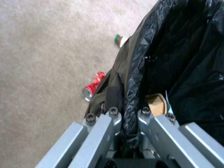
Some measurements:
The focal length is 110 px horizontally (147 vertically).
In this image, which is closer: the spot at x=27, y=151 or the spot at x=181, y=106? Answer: spot at x=181, y=106
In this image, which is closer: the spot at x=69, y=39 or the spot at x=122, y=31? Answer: spot at x=69, y=39
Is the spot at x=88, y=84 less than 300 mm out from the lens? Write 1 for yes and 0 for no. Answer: 0
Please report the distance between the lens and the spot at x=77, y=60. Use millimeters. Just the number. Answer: 559
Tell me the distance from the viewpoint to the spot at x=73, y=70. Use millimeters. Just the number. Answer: 530
